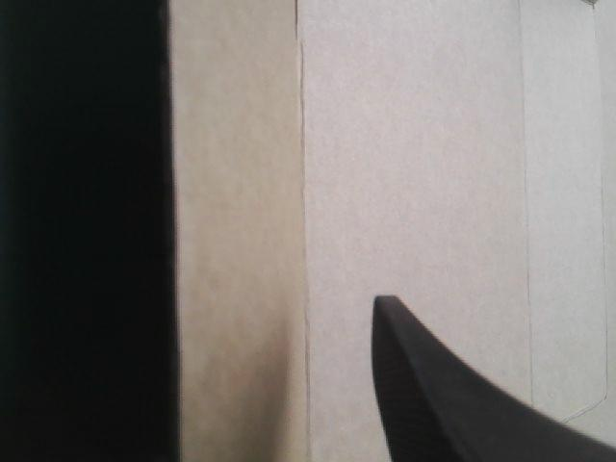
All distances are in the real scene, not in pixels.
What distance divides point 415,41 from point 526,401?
0.768 feet

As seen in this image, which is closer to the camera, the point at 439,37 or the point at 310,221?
the point at 310,221

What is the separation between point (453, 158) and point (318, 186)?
0.108 m

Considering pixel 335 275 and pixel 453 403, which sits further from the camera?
pixel 335 275

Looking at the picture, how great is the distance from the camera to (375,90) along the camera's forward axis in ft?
0.698

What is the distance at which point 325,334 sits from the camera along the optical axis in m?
0.183

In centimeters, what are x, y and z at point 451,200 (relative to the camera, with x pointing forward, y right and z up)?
(25.5, 7.9, 0.4)

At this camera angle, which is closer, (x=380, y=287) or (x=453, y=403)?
(x=453, y=403)

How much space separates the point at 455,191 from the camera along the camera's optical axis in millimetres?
259

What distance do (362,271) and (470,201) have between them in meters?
0.103

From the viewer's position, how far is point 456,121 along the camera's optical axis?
0.862 ft

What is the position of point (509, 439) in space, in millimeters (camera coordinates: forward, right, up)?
(61, 26, -30)

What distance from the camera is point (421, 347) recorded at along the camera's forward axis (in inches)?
3.53

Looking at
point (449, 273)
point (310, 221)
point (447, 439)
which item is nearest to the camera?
point (447, 439)

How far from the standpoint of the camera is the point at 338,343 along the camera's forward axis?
0.615 ft

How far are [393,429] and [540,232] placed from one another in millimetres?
283

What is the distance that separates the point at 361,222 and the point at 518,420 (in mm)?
137

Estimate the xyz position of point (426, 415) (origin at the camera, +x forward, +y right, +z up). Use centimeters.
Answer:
(7.2, 1.8, -3.1)

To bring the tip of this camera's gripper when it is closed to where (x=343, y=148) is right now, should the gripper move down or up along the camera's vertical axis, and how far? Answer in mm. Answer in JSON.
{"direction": "up", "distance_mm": 56}

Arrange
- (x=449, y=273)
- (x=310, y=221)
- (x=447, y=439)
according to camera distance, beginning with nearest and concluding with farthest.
(x=447, y=439), (x=310, y=221), (x=449, y=273)

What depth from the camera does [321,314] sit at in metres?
0.182

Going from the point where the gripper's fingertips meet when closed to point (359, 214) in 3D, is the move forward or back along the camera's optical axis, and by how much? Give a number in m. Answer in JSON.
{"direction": "forward", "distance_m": 0.081}

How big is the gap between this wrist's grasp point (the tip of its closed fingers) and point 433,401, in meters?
0.051

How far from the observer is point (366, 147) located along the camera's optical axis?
206 millimetres

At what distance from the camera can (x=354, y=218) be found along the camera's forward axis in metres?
0.198

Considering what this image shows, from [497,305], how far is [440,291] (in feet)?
0.216

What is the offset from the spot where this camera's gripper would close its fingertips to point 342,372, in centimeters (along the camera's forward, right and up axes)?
(6.9, 1.3, -3.4)
